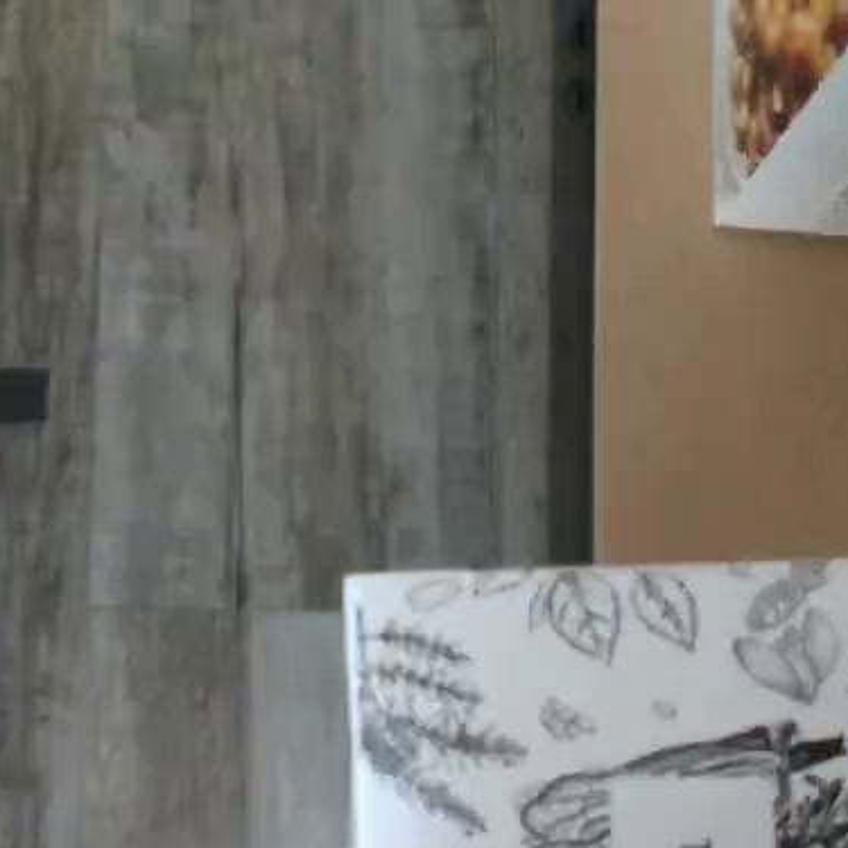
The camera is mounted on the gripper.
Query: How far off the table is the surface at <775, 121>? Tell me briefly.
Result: The surface at <775, 121> is 54 mm above the table.
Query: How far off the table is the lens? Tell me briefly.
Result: The lens's height over the table is 369 mm.
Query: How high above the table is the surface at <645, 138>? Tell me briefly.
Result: The surface at <645, 138> is 0 mm above the table.
